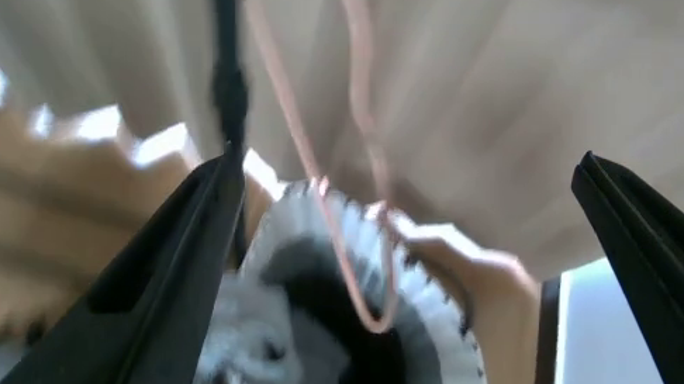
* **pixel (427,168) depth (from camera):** 39.0 in.
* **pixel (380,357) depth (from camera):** 38.6 in.
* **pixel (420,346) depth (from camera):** 32.0 in.
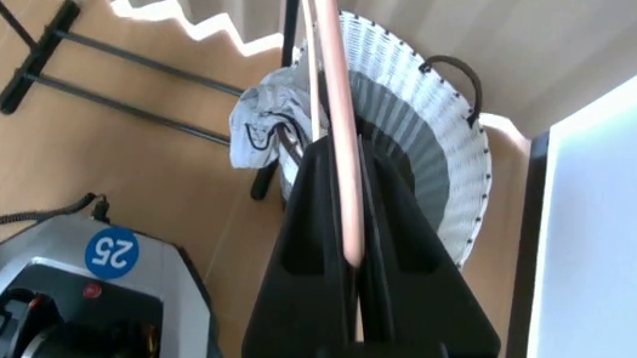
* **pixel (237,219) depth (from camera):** 39.6 in.
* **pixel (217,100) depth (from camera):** 42.8 in.
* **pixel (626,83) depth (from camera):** 34.3 in.
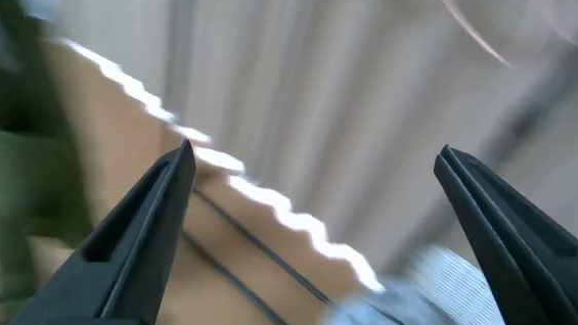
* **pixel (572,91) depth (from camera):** 25.4 in.
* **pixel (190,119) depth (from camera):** 51.6 in.
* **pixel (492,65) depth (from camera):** 26.9 in.
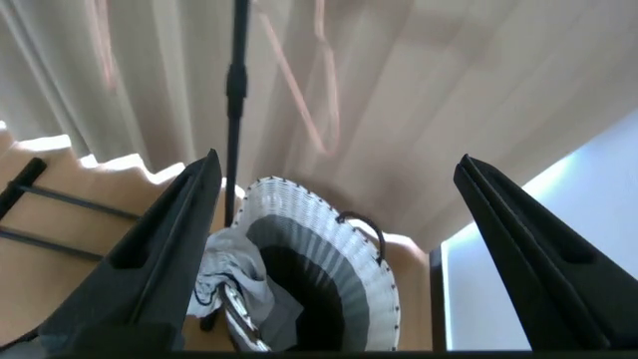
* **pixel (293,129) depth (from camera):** 37.1 in.
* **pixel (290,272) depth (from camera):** 40.3 in.
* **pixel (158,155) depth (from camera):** 43.0 in.
